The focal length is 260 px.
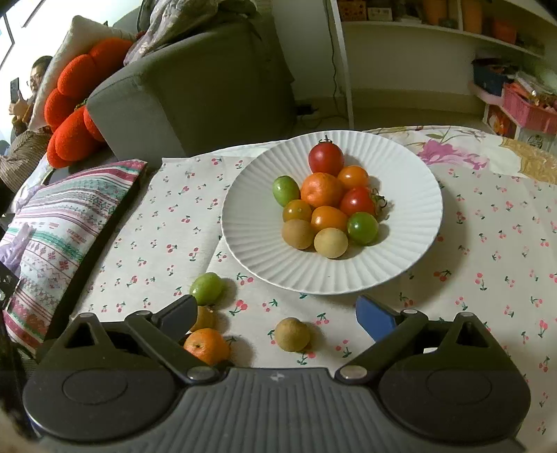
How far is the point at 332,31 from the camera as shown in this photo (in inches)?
27.08

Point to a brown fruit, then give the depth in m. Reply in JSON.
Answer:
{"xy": [292, 335], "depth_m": 0.182}

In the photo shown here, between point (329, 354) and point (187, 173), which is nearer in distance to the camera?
point (329, 354)

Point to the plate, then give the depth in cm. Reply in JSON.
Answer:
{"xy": [400, 265], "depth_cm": 17.2}

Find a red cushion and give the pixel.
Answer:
[70, 105]

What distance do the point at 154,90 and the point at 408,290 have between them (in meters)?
0.42

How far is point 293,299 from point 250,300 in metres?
0.04

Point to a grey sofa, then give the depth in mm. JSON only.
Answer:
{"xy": [195, 94], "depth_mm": 394}

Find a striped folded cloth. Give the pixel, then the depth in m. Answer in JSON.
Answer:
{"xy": [59, 237], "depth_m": 0.289}

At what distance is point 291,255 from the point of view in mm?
223

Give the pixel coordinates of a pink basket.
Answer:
(529, 108)

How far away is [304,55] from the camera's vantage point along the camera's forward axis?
0.90m

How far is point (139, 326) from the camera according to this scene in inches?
2.97

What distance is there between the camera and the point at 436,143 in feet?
1.00

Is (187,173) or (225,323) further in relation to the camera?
(187,173)

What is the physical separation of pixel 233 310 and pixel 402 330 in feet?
0.59

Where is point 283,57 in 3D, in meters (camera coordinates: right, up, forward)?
(0.029, 0.738, 0.878)

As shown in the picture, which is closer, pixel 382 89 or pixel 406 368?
pixel 406 368

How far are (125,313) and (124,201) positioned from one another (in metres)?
0.21

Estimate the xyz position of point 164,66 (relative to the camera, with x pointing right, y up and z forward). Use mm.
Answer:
(-177, 268, 312)

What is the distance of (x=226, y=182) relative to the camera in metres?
0.35

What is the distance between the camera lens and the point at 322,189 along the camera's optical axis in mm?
238

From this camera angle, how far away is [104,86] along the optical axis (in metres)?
0.31
